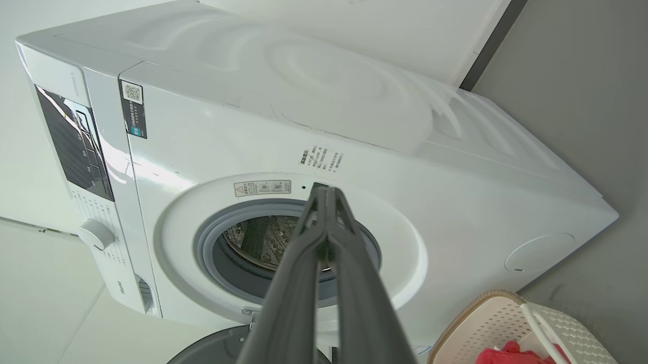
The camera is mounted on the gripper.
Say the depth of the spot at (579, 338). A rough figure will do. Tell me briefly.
Roughly 14 inches.
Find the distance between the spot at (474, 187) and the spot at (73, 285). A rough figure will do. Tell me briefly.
~67 inches
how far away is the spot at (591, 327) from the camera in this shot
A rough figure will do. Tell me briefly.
Roughly 16 inches from the viewpoint.
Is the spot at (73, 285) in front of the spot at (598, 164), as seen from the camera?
no
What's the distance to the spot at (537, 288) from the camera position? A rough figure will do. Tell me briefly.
Roughly 20 inches from the viewpoint.
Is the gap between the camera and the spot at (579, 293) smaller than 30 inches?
yes
